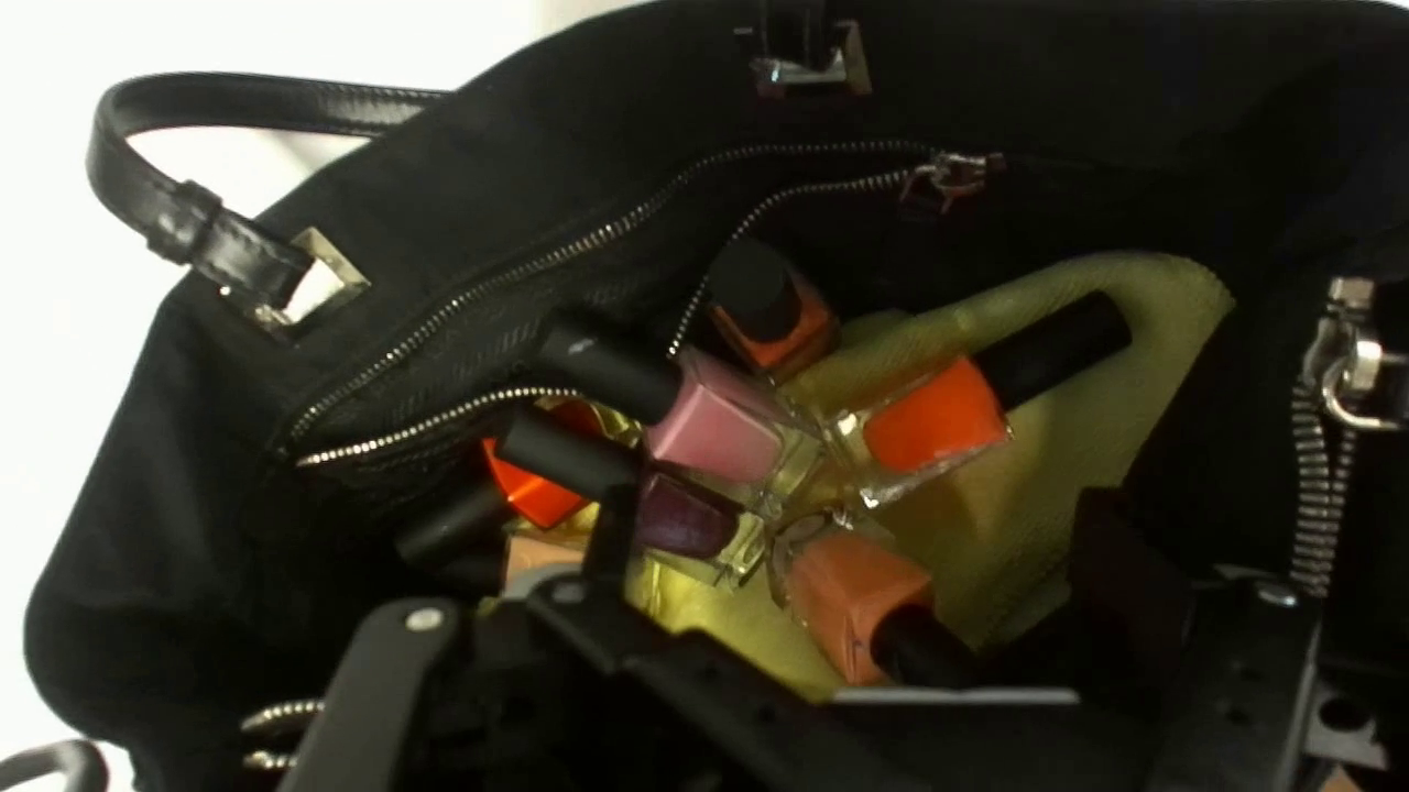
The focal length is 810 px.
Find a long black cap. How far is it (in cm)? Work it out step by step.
Pixel: (1079, 337)
Opposite edges: (989, 383), (1121, 312)
Size in the image = √((1121 - 989)² + (383 - 312)²) = 150 px
Actual size ≈ 3.7 cm
Depth = focal length · actual size / size in the image = 810 · 3.7 / 150 = 20.0 cm
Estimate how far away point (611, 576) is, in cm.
12.4
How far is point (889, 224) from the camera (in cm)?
20.6
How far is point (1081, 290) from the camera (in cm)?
21.4
